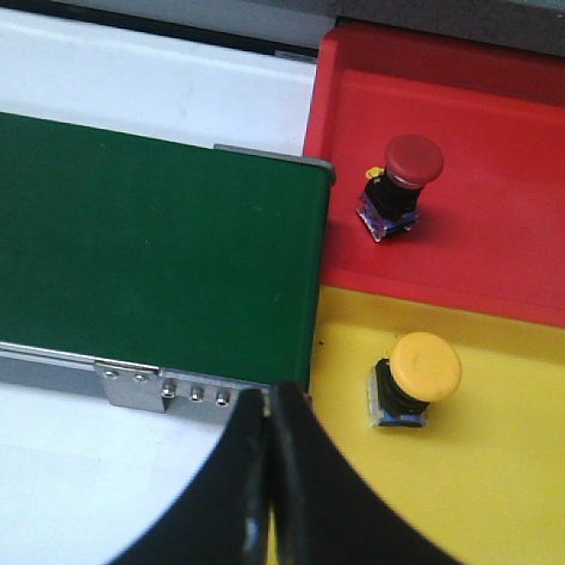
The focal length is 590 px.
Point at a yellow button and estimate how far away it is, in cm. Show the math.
Position in the image: (422, 366)
Endpoints: (391, 367), (460, 367)
Apparent span = 460 - 391 = 69 px
Real span ~ 3.6 cm
Distance = focal length * real span / apparent span = 590 * 3.6 / 69 = 30.8 cm
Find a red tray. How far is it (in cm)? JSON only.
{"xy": [554, 238], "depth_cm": 44.4}
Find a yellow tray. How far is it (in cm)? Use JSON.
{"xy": [554, 477], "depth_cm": 35.7}
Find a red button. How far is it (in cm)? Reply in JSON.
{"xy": [410, 162], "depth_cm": 37.0}
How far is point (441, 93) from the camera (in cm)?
51.2
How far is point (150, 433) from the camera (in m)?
0.355
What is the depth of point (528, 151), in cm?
48.7
